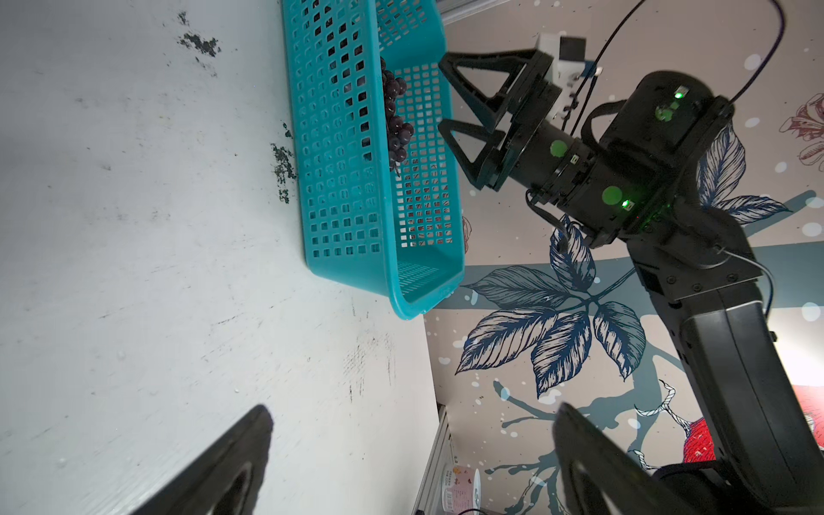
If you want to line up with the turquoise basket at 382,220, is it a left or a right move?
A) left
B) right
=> A
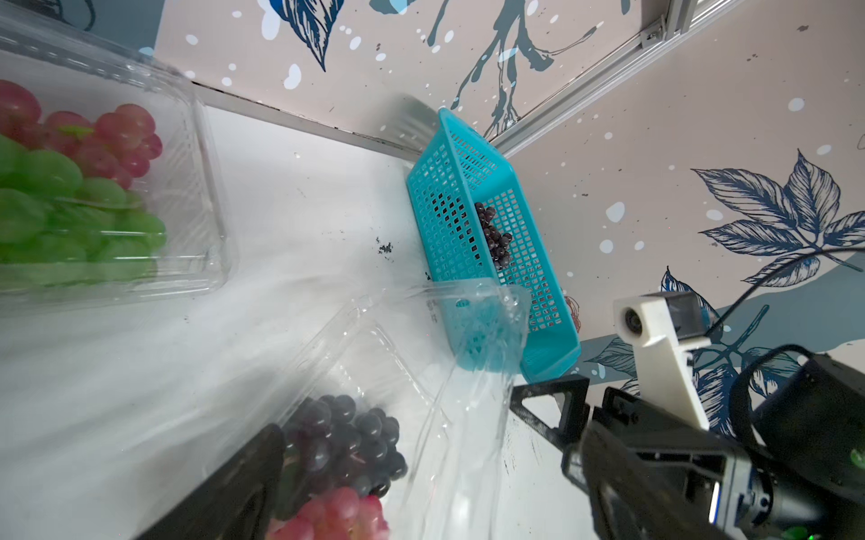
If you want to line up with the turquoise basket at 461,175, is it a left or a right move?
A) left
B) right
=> B
